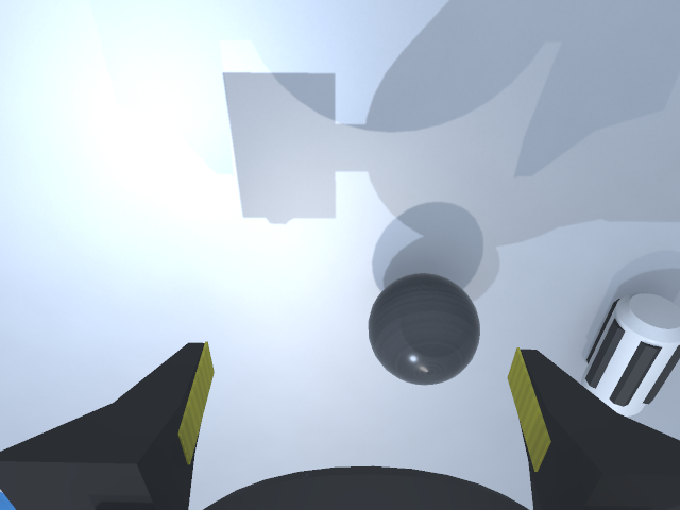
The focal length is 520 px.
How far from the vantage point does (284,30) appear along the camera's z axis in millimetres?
127

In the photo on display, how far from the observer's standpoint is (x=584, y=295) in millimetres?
182

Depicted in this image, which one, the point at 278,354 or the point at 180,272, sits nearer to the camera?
the point at 180,272

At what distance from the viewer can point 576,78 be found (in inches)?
5.28

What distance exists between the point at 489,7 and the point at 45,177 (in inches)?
5.16

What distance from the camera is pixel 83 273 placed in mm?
178

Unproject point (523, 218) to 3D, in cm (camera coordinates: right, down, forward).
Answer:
(5.7, -1.1, 16.2)

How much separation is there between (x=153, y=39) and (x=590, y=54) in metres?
0.11

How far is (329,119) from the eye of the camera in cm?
14.2

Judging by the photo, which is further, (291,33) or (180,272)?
(180,272)

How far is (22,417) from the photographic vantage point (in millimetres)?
232

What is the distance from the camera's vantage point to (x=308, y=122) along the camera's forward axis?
14.2 centimetres

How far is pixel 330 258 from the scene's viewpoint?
0.17m

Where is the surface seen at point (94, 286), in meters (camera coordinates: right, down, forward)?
(-0.085, 0.011, 0.182)

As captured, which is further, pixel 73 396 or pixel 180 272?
pixel 73 396

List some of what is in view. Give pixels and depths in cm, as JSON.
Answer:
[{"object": "ball", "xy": [424, 328], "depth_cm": 15.0}, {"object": "screwdriver", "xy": [633, 352], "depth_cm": 17.0}]

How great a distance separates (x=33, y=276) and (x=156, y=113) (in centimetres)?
8.1

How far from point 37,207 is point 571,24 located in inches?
6.23
